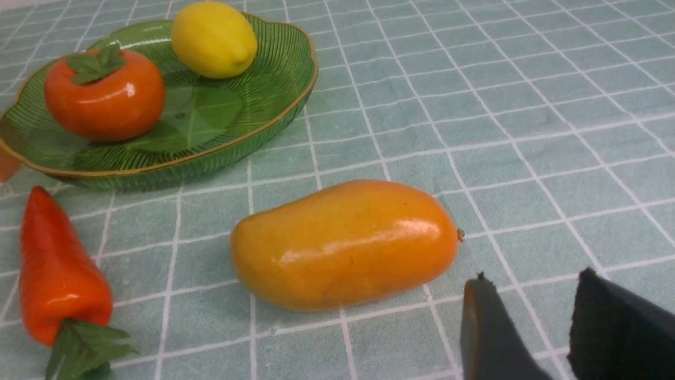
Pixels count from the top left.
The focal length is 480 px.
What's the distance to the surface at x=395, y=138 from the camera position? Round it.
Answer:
roughly 37 centimetres
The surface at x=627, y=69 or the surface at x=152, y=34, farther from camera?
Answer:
the surface at x=152, y=34
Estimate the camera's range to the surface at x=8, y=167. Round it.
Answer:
roughly 37 centimetres
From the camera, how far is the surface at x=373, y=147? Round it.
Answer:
roughly 36 centimetres
